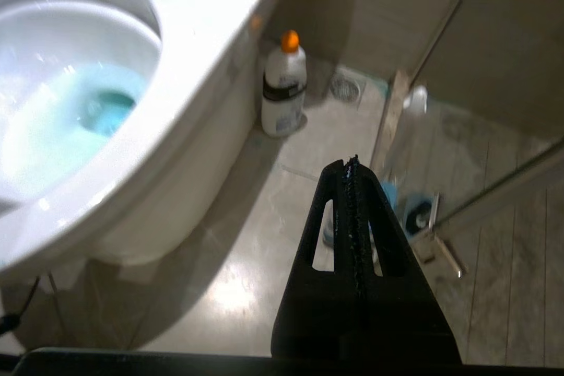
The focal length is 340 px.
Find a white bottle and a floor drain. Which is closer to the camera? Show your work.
White bottle: at (285, 74), depth ≈ 62.9 cm
Floor drain: at (345, 90), depth ≈ 90.8 cm
Depths: 62.9 < 90.8
Closer to the camera: white bottle
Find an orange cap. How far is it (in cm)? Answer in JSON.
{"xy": [290, 37], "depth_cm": 58.7}
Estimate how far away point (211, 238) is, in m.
0.695
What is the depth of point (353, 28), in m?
0.821
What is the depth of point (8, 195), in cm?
40.9
